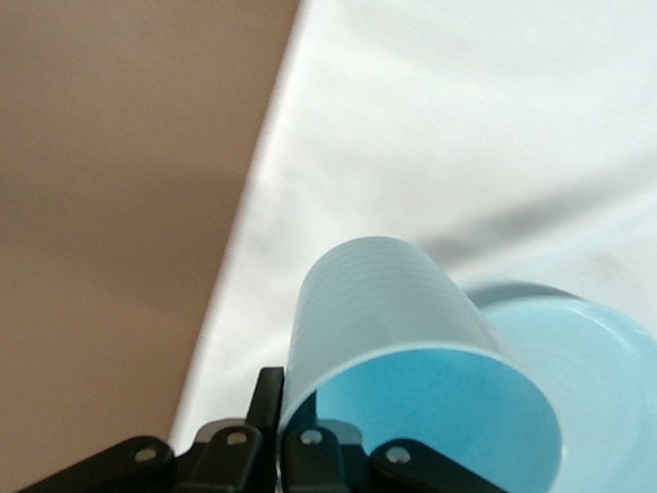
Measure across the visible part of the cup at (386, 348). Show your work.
Real size ≈ 7.6 cm
Opposite edges: (295, 321), (546, 396)
Size in the image = √((546 - 295)² + (396 - 321)²) = 262 px
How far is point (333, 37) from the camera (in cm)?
27.3
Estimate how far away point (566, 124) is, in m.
0.29
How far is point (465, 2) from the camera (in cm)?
27.1
